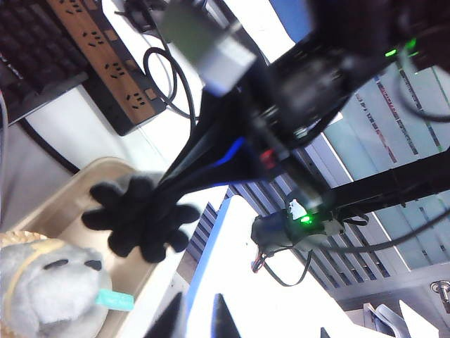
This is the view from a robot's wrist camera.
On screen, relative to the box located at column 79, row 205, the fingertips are lower.
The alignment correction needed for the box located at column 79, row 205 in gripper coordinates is 0.140 metres to the left and 0.103 metres down.
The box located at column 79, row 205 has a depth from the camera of 0.312 metres.
